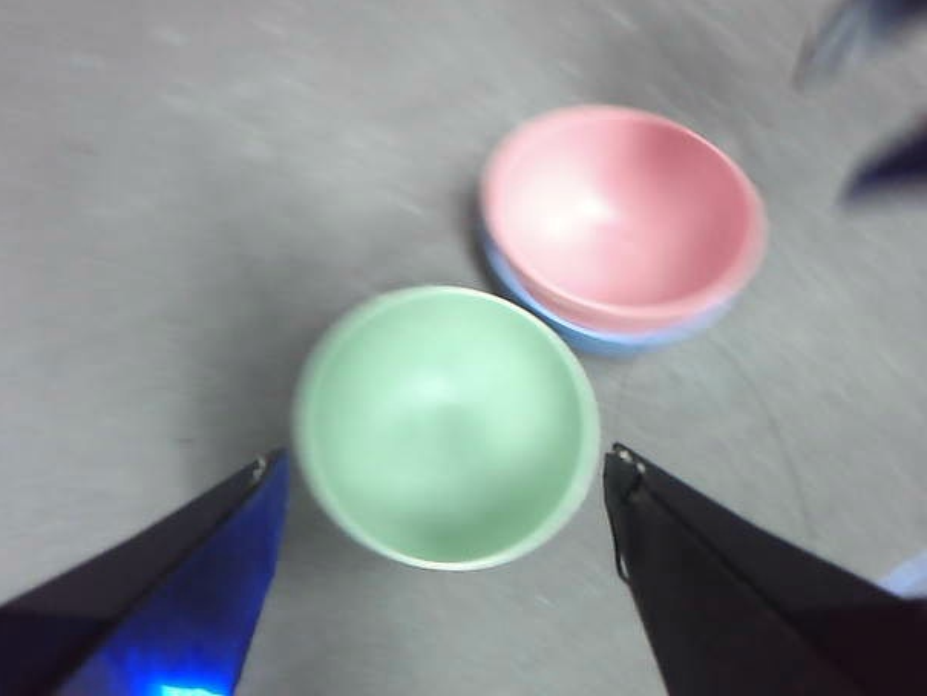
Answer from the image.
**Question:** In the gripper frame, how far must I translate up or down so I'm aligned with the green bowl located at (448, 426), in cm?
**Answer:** 13.4cm down

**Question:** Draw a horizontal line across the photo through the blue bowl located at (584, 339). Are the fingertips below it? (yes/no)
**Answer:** yes

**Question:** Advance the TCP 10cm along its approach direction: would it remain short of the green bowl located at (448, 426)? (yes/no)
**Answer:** yes

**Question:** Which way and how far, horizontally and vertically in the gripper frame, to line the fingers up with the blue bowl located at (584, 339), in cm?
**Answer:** 7.7cm right; 7.1cm down

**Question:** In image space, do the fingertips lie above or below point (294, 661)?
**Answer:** above

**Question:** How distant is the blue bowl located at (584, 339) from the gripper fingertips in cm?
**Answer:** 27.1cm

